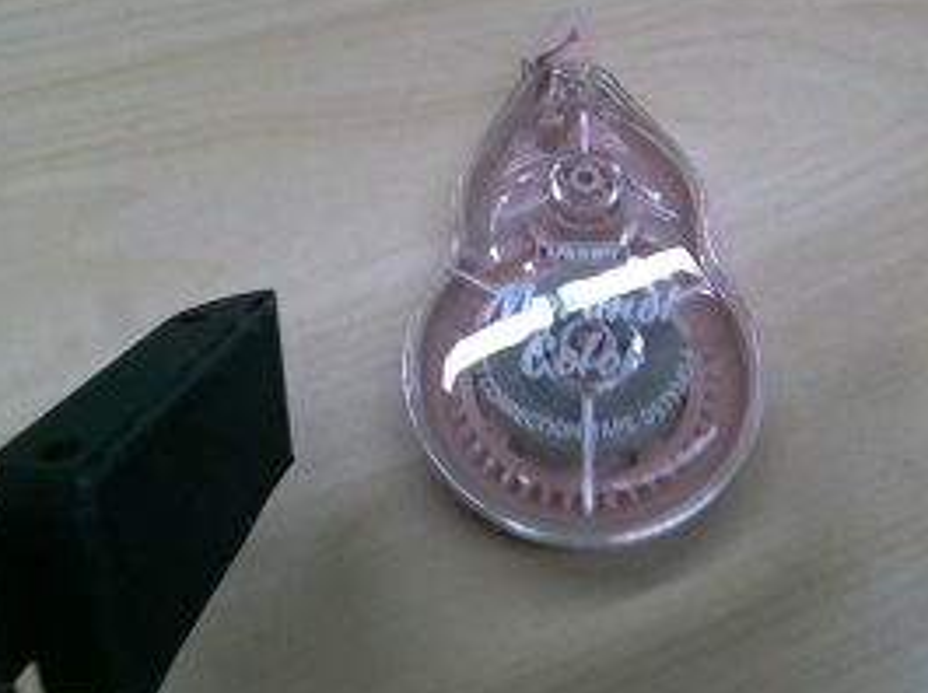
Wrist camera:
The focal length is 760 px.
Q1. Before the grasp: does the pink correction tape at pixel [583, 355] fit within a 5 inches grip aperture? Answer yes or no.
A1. yes

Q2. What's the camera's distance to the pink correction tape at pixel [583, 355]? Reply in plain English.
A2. The pink correction tape at pixel [583, 355] sits about 4.1 inches away.

